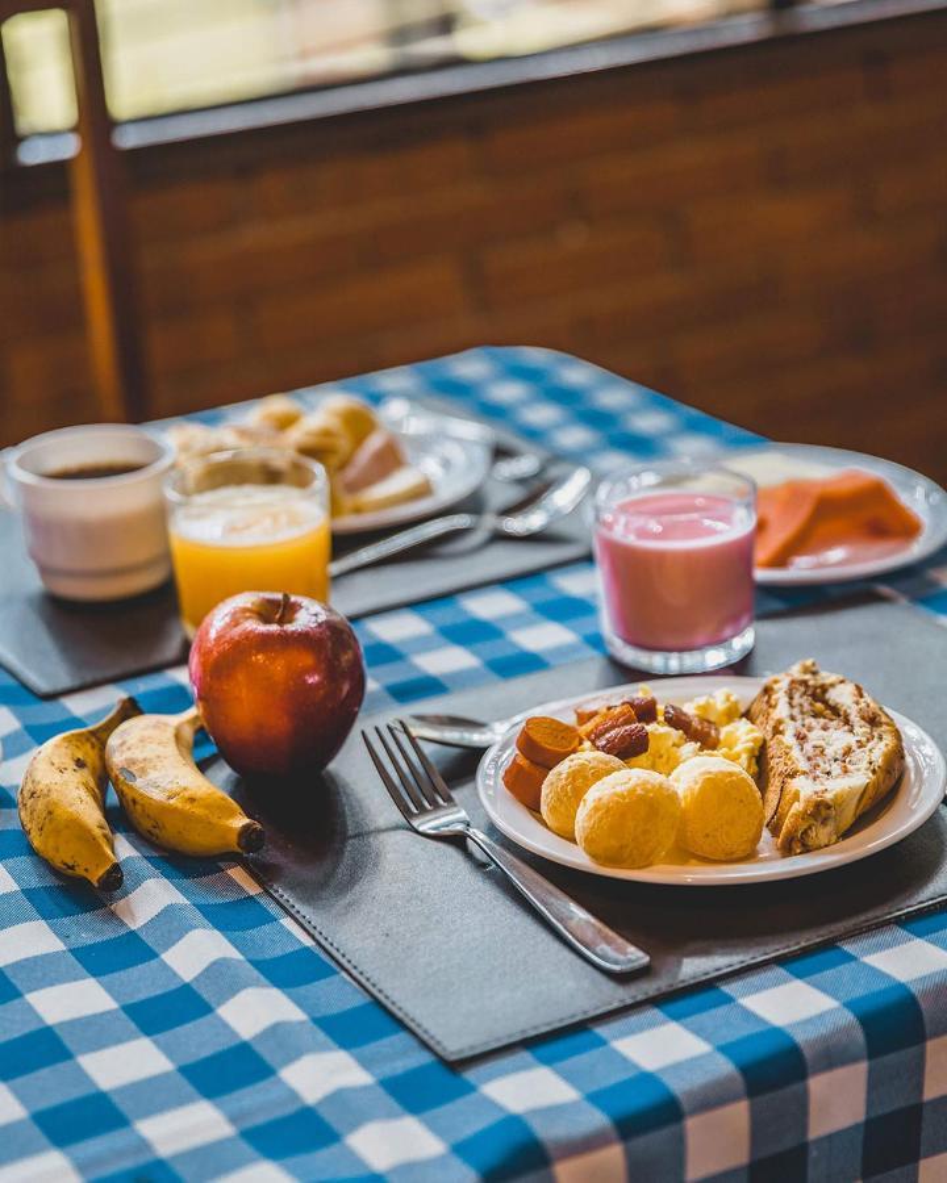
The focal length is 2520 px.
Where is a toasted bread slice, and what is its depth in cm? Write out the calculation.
Pixel: (822, 755)
Edges: (817, 665), (821, 845)
Size in pixels = √((821 - 817)² + (845 - 665)²) = 180 px
True size ≈ 7.6 cm
Depth = focal length × true size / size in pixels = 2520 × 7.6 / 180 = 106.4 cm
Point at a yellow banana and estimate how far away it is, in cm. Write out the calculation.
Pixel: (74, 802)
Edges: (70, 874), (80, 728)
Size in pixels = √((80 - 70)² + (874 - 728)²) = 146 px
True size ≈ 6.3 cm
Depth = focal length × true size / size in pixels = 2520 × 6.3 / 146 = 108.7 cm
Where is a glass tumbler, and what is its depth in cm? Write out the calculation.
Pixel: (675, 567)
Edges: (672, 462), (680, 672)
Size in pixels = √((680 - 672)² + (672 - 462)²) = 210 px
True size ≈ 10.5 cm
Depth = focal length × true size / size in pixels = 2520 × 10.5 / 210 = 126.0 cm
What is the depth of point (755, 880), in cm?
99.3
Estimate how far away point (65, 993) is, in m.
0.985
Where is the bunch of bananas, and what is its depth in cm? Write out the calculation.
Pixel: (140, 790)
Edges: (21, 793), (261, 827)
Size in pixels = √((261 - 21)² + (827 - 793)²) = 242 px
True size ≈ 10.5 cm
Depth = focal length × true size / size in pixels = 2520 × 10.5 / 242 = 109.3 cm
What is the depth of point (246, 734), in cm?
111.8
